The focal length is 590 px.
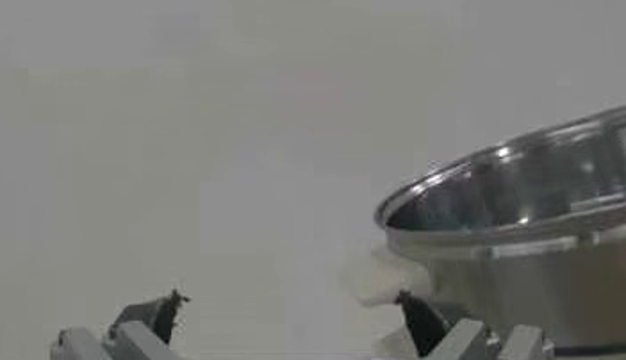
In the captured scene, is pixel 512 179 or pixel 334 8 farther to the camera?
pixel 334 8

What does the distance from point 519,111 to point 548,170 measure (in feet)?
0.580

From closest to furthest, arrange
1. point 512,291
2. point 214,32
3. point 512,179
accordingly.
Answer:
point 512,291
point 512,179
point 214,32

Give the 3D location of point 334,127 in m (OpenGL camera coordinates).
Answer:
(0.022, 0.059, -0.657)

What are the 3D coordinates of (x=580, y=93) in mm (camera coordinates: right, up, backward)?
(301, 98, -689)

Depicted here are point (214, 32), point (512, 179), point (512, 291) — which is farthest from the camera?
point (214, 32)

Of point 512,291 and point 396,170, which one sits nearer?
point 512,291

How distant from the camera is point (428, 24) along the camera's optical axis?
2.146 ft

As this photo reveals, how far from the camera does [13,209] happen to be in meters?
0.626

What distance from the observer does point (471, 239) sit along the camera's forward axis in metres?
0.312

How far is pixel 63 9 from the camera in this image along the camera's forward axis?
601mm

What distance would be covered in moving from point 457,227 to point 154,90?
13.67 inches

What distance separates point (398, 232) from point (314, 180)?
322 mm

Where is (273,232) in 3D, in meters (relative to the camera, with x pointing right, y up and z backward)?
(-0.046, -0.060, -0.669)

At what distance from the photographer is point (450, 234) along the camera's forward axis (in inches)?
12.54

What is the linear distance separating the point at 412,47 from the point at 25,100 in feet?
1.403

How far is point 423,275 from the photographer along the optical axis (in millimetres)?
357

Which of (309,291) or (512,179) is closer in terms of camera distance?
(512,179)

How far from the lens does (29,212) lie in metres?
0.629

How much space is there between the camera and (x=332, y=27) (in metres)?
0.641

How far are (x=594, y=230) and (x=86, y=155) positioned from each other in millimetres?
515

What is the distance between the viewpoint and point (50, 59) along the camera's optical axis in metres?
0.607

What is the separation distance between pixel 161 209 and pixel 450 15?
385mm
